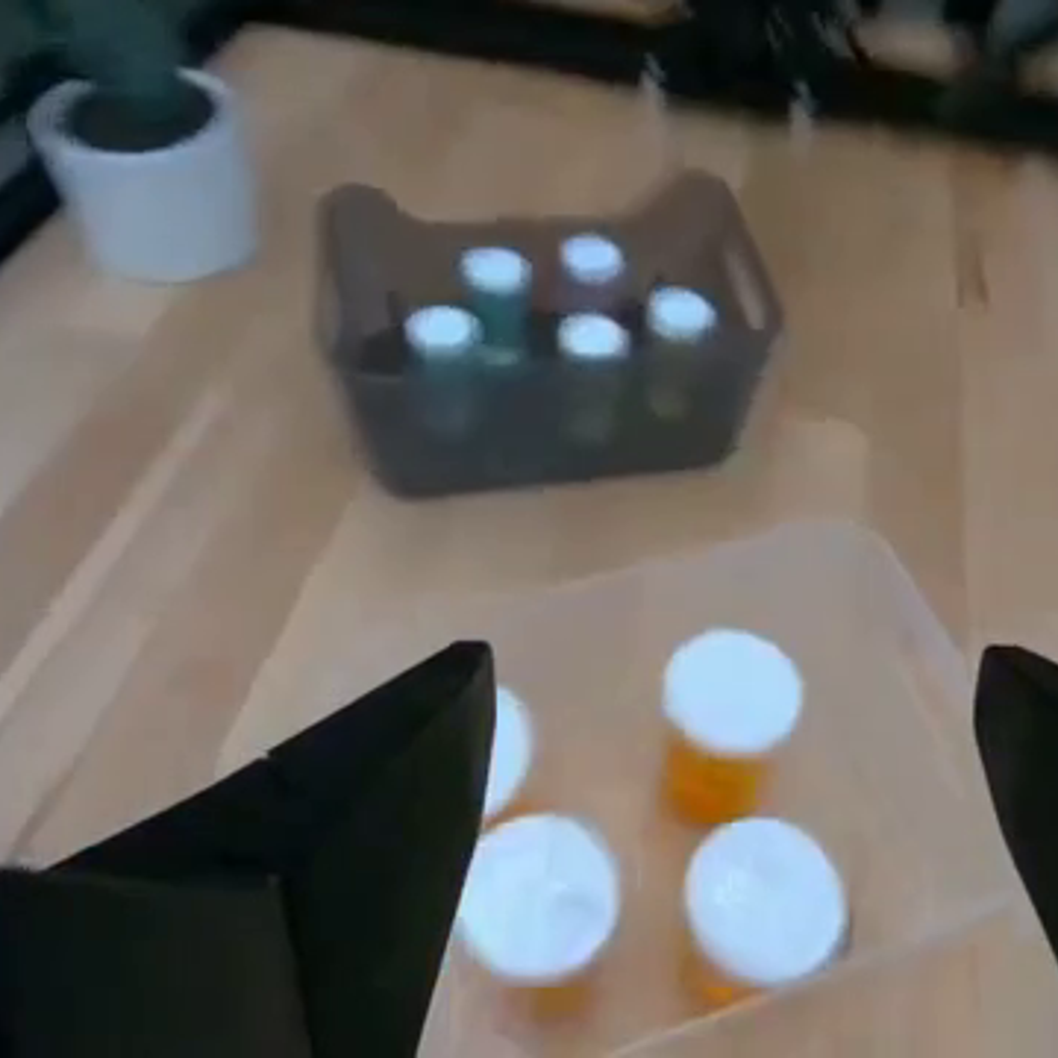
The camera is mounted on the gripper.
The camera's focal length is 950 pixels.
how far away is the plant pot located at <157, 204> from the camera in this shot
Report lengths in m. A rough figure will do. 0.49 metres
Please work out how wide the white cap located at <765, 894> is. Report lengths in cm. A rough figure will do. 5 centimetres
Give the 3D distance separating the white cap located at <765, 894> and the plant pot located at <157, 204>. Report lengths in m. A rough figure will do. 0.45 metres
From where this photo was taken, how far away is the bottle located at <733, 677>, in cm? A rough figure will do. 31 centimetres
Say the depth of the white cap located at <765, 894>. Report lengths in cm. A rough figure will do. 28 centimetres
